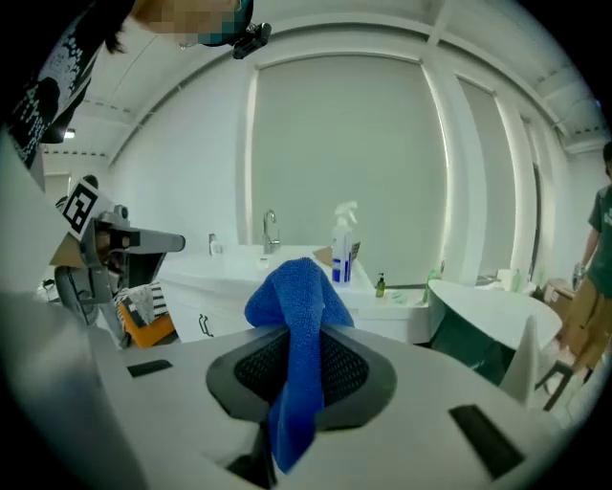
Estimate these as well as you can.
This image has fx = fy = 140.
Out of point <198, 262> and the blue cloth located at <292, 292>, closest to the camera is the blue cloth located at <292, 292>.
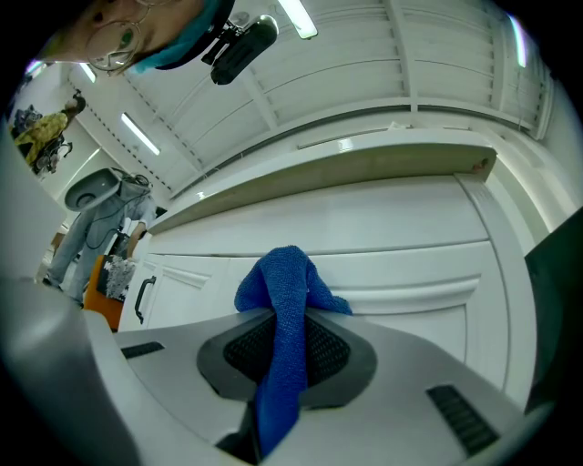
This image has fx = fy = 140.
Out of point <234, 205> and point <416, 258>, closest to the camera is point <416, 258>.
